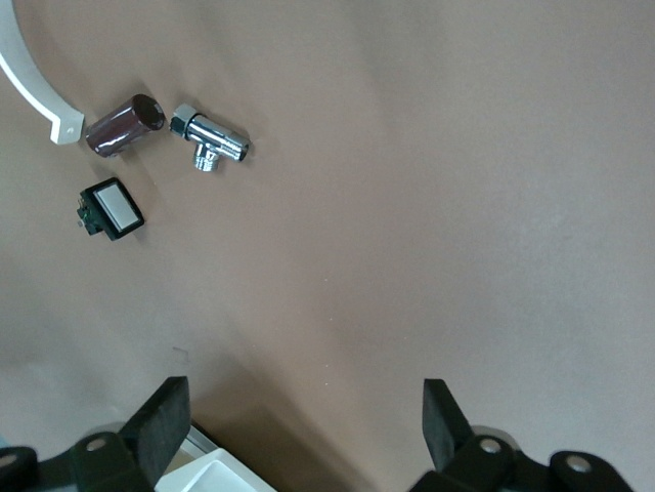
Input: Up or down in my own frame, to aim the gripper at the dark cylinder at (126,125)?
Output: It's up in the gripper's frame.
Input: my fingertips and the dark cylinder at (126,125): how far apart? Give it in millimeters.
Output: Something like 255 mm.
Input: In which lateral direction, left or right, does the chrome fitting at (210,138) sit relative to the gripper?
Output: From what I can see, left.
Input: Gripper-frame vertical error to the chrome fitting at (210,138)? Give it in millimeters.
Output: The gripper should go 134 mm up.
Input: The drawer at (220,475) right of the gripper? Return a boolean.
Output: false
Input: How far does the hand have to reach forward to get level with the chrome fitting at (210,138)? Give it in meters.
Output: 0.145 m from the fingertips.
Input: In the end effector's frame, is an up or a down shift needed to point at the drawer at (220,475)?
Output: Go down.
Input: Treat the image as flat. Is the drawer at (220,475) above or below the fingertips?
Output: The drawer at (220,475) appears below the fingertips in the image.
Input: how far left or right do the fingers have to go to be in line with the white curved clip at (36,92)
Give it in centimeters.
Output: That's 23.2 cm to the left.
